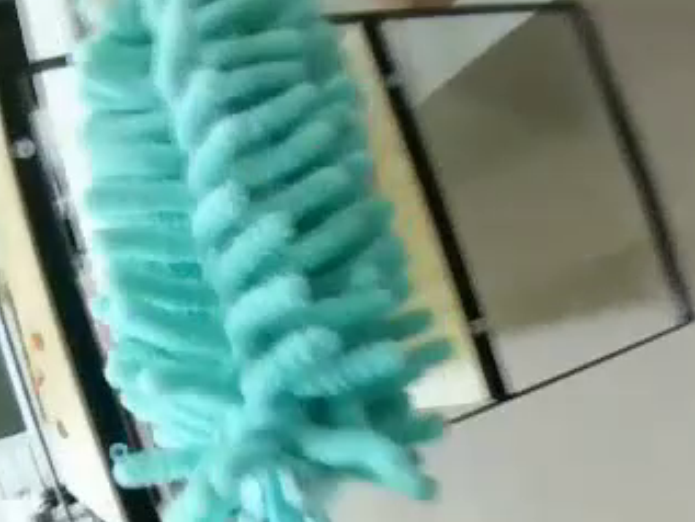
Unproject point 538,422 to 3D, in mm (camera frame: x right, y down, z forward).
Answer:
(152, 126, 607)

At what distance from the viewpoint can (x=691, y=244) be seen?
0.435 metres

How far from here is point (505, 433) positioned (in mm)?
651

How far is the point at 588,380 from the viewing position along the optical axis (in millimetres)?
544

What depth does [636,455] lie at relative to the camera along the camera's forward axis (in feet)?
1.686

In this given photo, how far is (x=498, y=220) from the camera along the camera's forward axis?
590mm

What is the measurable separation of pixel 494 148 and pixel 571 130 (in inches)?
3.27

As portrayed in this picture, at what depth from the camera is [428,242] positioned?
0.383 metres

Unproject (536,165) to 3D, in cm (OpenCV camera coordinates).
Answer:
(13.0, -6.8, 54.0)

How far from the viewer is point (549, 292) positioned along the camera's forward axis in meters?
0.560

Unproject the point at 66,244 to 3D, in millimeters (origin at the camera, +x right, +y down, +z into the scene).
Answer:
(-117, -9, 319)

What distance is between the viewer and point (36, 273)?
1.094 feet

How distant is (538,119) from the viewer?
527mm
